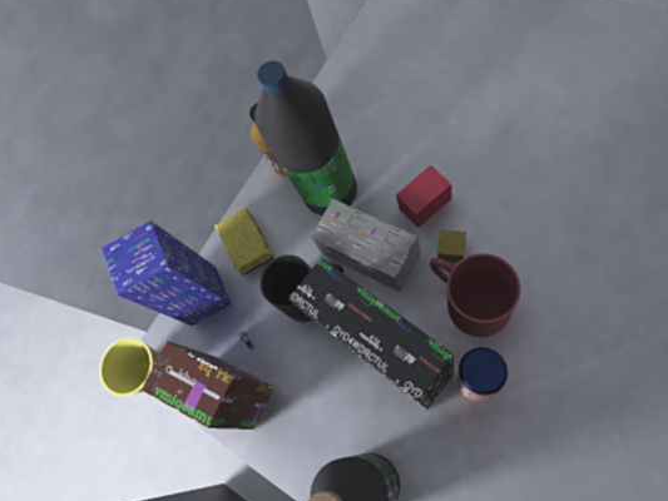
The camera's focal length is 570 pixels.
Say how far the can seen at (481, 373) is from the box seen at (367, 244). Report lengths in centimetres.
Approx. 22.6 centimeters.
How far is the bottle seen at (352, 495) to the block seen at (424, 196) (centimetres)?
Approx. 41.6 centimeters.
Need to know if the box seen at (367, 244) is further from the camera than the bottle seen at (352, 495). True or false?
True.
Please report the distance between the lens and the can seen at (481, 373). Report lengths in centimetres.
Approx. 63.8 centimeters.
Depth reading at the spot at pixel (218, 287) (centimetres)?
Approx. 83.7 centimeters.
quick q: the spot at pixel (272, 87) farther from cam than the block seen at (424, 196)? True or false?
False.
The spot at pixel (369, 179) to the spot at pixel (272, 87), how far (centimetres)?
Approx. 31.4 centimeters.
